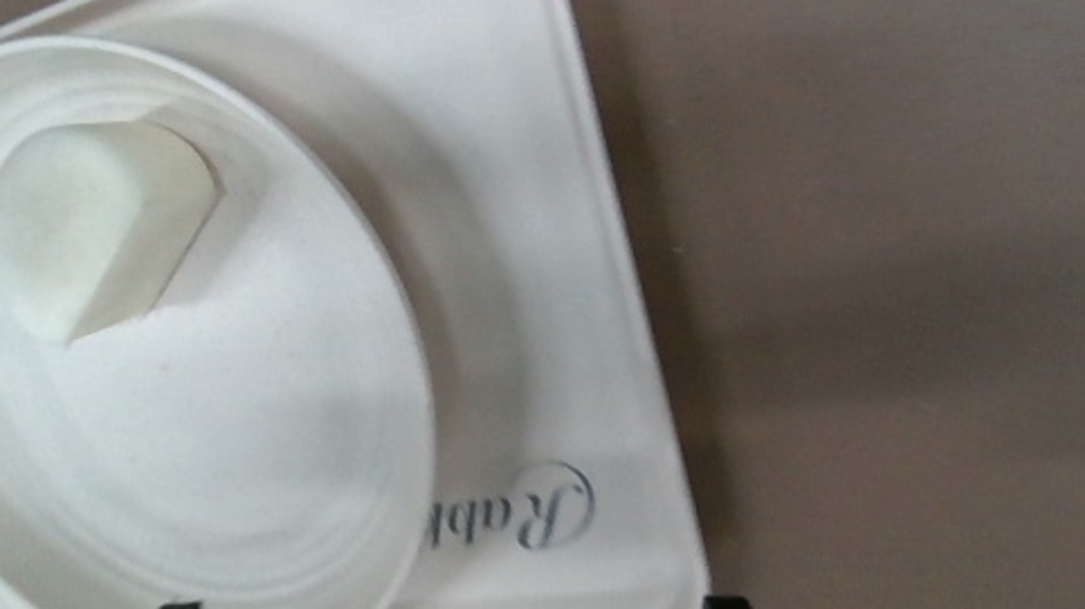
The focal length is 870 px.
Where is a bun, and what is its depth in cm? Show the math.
Position in the image: (93, 230)
Endpoints: (22, 327), (148, 122)
Size in pixels = √((148 − 22)² + (327 − 122)²) = 241 px
Physical size ≈ 6.7 cm
Depth = focal length × physical size ÷ size in pixels = 870 × 6.7 ÷ 241 = 24.2 cm
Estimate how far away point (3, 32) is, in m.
0.26
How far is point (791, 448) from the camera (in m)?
0.23
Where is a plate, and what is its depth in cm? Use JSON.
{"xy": [241, 457], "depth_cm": 28.1}
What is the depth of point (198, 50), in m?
0.24
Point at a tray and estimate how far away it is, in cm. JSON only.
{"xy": [508, 52], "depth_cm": 21.5}
